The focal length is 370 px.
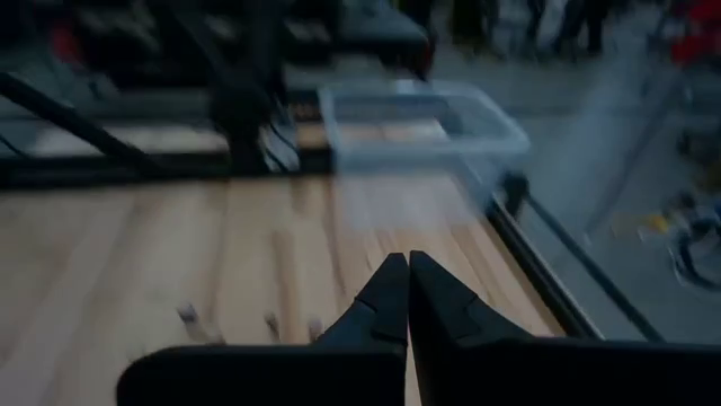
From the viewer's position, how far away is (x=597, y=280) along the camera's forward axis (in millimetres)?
1588

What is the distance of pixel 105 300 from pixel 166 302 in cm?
6.5

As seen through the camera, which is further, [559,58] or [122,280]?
[559,58]

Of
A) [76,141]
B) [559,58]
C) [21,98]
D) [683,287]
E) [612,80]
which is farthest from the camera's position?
[559,58]

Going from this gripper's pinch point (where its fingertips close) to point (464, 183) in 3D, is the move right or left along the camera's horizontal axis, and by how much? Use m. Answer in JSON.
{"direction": "right", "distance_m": 0.125}

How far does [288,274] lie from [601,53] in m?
4.694

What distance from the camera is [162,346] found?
361mm

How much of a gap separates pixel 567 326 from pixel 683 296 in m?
1.608

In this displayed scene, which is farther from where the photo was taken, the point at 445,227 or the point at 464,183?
the point at 445,227

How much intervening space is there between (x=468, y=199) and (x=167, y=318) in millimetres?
400

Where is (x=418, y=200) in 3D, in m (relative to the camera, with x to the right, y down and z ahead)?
(0.078, -0.008, 0.516)

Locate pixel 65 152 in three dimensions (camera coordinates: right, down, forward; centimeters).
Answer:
(-44.1, -7.9, 53.9)

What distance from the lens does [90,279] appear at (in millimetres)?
416

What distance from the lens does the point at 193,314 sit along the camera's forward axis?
390 mm

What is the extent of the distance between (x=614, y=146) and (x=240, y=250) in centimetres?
286.2

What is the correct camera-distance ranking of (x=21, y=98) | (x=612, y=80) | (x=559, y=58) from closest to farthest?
1. (x=21, y=98)
2. (x=612, y=80)
3. (x=559, y=58)

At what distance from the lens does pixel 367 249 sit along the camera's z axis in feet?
1.593

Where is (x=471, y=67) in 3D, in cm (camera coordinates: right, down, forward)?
(107.0, -137.0, 360.6)

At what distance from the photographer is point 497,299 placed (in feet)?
1.435

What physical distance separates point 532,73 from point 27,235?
399.7cm

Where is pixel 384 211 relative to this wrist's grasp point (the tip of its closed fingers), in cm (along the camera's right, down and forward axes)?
(2.0, -1.1, 41.2)

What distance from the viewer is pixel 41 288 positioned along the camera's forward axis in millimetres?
402

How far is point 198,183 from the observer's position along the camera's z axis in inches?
22.45

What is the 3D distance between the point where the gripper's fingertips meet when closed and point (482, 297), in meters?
0.367

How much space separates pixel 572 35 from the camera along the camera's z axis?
150.01 inches

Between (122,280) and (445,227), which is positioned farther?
(445,227)

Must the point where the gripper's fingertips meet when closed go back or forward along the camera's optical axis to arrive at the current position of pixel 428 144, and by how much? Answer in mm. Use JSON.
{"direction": "forward", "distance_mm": 316}
